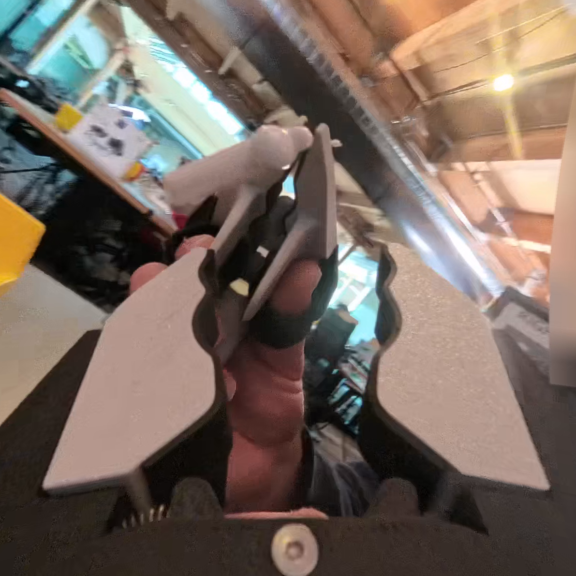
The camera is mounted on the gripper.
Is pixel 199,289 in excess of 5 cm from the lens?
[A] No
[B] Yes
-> [B]
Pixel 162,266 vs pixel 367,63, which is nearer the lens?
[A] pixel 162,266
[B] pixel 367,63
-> [A]
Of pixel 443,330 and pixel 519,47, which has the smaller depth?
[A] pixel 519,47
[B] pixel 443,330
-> [B]
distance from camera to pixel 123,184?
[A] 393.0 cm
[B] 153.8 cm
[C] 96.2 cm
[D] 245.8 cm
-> [B]
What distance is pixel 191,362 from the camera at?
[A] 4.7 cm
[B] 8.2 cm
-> [B]
